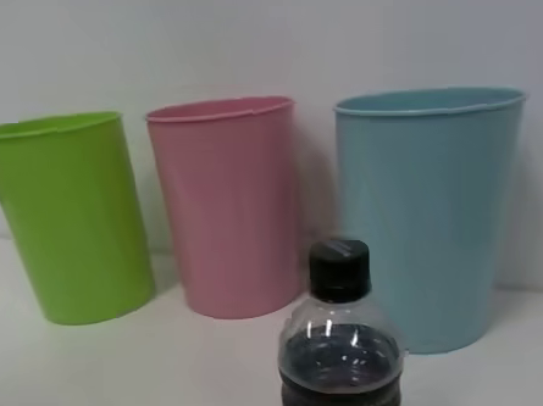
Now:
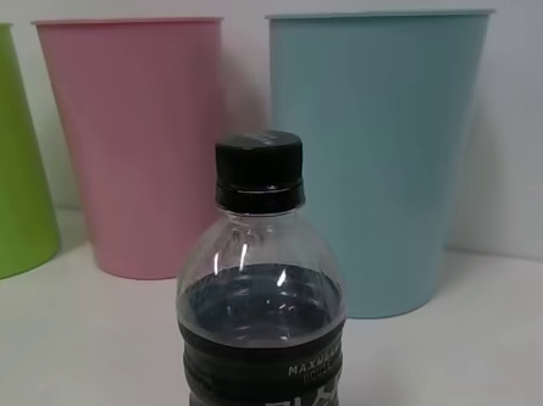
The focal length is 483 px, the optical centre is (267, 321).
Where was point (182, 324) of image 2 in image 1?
[284, 374]
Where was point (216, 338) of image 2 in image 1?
[309, 385]
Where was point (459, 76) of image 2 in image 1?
[498, 152]
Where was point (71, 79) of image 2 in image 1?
[174, 161]
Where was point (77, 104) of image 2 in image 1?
[178, 179]
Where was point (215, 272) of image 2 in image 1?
[308, 337]
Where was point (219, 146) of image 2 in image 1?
[311, 256]
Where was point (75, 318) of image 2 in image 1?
[175, 354]
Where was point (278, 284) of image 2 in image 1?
[353, 345]
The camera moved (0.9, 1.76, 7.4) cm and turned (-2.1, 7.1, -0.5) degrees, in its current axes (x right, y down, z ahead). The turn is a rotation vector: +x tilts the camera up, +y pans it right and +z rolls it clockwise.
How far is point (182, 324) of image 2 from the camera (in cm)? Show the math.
Match in image 1: (284, 374)
Lens distortion: small
With the camera's turn undone = (284, 374) rotated by (2.1, -7.1, 0.5) degrees = (224, 356)
Disparity in x = 224 - 182 = 42 px
Pixels from centre = 224 - 267 = -43 px
Depth = (focal length × move right - pixels from centre × move ahead) / disparity = (483 × 0.9 - (-43) × 7.4) / 42 = (434.7 - (-318.2)) / 42 = 752.9 / 42 = 17.9 cm
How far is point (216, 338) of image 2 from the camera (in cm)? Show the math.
Match in image 1: (309, 385)
Lens distortion: small
With the camera's turn undone = (309, 385) rotated by (2.1, -7.1, 0.5) degrees = (248, 367)
Disparity in x = 248 - 216 = 32 px
Pixels from centre = 248 - 267 = -19 px
Depth = (focal length × move right - pixels from centre × move ahead) / disparity = (483 × 0.9 - (-19) × 7.4) / 32 = (434.7 - (-140.6)) / 32 = 575.3 / 32 = 18.0 cm
